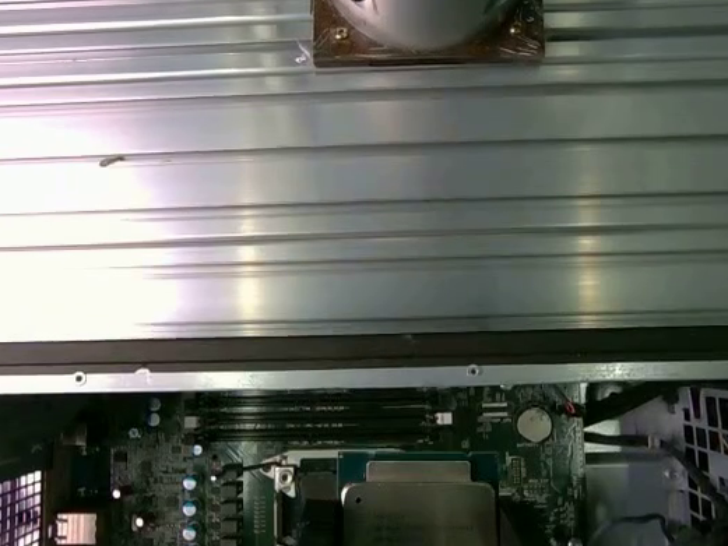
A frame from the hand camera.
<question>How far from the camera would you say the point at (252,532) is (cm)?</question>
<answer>The point at (252,532) is at a depth of 32.6 centimetres.</answer>
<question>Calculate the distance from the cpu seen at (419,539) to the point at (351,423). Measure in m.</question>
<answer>Measured in 3D, the distance from the cpu seen at (419,539) to the point at (351,423) is 0.186 metres.</answer>
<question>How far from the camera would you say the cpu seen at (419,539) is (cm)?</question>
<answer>Along the camera's viewing axis, the cpu seen at (419,539) is 14.7 centimetres out.</answer>
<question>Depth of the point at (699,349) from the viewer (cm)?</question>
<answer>The depth of the point at (699,349) is 18.4 centimetres.</answer>
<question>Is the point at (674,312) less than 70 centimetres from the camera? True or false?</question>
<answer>True</answer>
